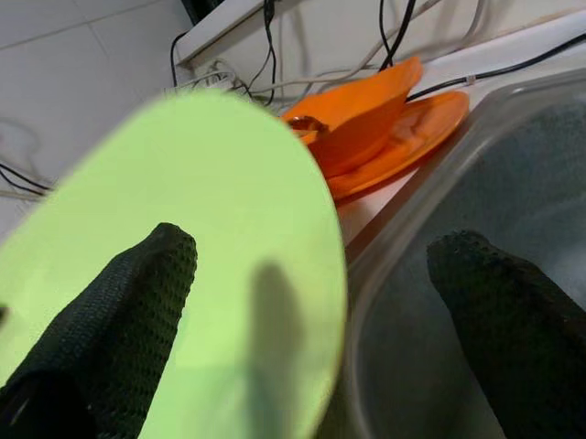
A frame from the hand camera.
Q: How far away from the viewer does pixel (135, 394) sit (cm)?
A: 6.5
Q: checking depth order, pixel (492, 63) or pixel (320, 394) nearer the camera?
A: pixel (320, 394)
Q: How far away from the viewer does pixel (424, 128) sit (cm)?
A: 33.2
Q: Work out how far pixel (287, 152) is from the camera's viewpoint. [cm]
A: 13.2
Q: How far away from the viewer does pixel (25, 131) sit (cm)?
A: 64.5
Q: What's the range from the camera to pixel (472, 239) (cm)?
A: 8.9
